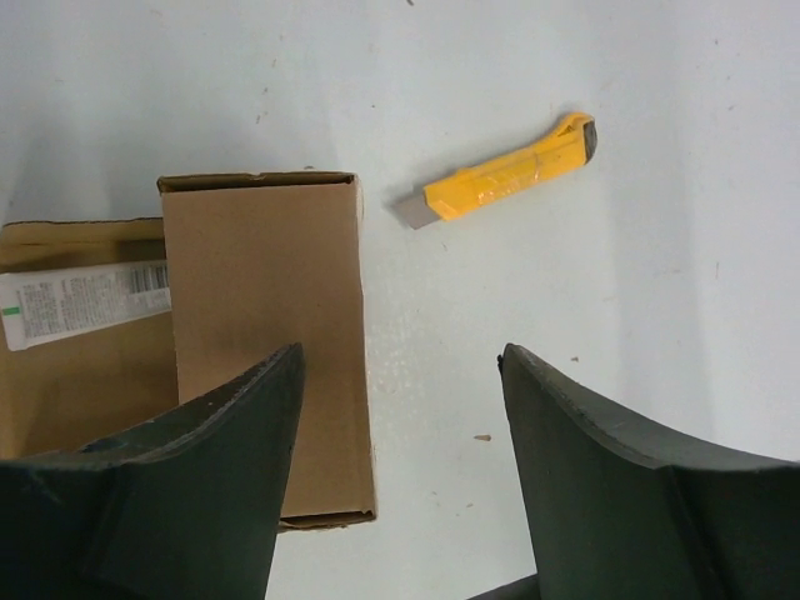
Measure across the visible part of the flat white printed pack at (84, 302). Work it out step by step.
True span ≈ 2.8 cm
Edge pixels: (82, 267), (87, 331)
Apparent span = √((87 − 82)² + (331 − 267)²) = 64 px
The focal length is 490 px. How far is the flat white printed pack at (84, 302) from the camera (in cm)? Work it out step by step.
Distance = focal length × true span / apparent span = 490 × 2.8 / 64 = 21.4 cm
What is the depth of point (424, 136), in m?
0.278
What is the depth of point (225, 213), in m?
0.159
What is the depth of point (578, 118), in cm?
30.5
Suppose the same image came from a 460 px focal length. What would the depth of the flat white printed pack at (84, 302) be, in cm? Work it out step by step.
Distance = focal length × true span / apparent span = 460 × 2.8 / 64 = 20.1 cm
